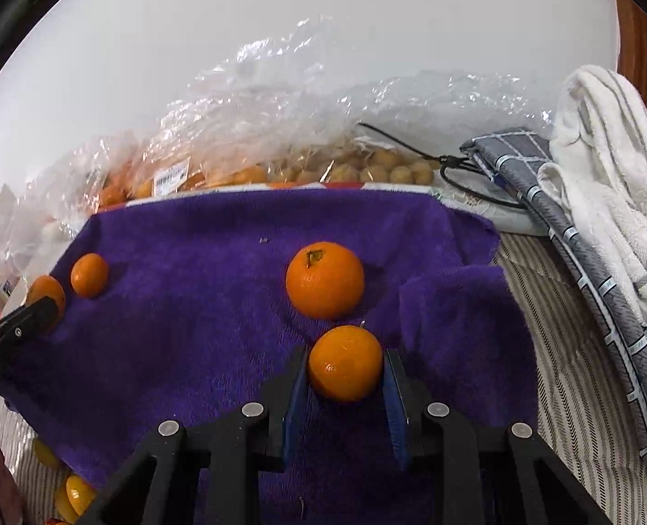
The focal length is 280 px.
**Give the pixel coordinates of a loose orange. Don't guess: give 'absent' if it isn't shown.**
(325, 279)

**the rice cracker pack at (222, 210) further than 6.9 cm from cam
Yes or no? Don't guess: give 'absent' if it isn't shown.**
absent

